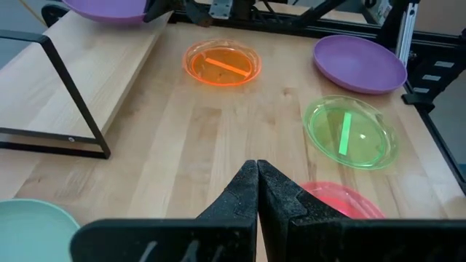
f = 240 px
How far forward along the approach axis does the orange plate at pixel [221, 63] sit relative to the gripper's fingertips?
41.5 centimeters
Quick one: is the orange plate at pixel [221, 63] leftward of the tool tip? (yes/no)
yes
